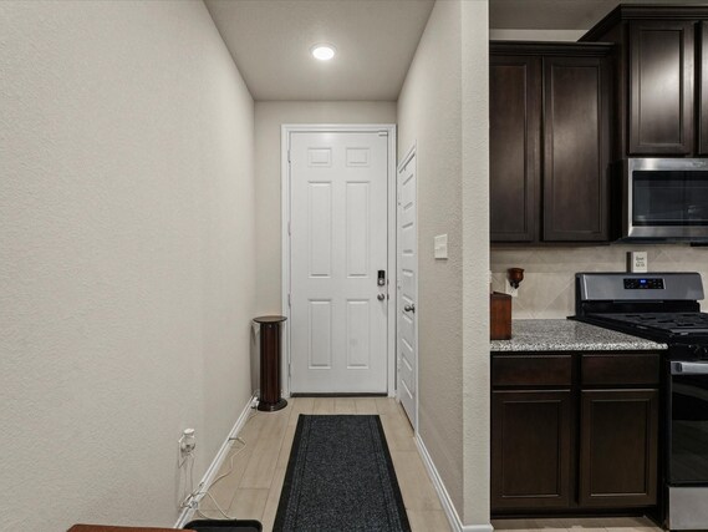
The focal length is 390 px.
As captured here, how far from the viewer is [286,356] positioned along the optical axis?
3591 mm

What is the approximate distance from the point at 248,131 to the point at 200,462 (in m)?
2.52

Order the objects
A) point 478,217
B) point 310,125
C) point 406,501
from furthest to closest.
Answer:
point 310,125 → point 406,501 → point 478,217

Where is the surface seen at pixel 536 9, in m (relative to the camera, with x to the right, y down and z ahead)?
(1.12, -1.58, 2.45)

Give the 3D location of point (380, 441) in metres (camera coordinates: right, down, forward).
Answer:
(0.18, 1.23, 2.75)

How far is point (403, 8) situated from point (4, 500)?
2696mm

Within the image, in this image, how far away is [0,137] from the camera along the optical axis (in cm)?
82

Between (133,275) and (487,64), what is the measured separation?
67.2 inches

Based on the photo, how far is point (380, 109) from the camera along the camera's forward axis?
3602 millimetres

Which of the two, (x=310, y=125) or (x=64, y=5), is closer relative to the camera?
(x=64, y=5)

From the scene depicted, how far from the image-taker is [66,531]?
3.23ft

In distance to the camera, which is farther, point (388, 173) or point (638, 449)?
point (388, 173)

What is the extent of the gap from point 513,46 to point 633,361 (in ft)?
5.72

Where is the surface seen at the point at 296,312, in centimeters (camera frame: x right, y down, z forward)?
(-54, 43, 360)

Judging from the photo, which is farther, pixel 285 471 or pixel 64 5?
pixel 285 471

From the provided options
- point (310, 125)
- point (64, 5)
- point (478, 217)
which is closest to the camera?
point (64, 5)

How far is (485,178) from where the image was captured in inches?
69.1

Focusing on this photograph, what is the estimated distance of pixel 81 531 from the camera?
3.05 feet

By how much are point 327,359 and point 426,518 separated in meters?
1.80

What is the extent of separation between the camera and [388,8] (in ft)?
7.48

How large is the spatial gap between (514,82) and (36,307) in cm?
238

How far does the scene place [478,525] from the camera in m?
1.77

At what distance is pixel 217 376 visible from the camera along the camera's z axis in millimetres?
2352
